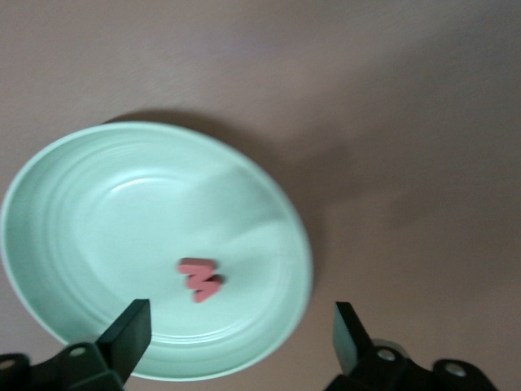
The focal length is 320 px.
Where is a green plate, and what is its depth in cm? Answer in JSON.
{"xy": [269, 219], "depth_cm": 19.9}
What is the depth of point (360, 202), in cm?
20.7
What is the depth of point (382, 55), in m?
0.172
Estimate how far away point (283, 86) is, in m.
0.180
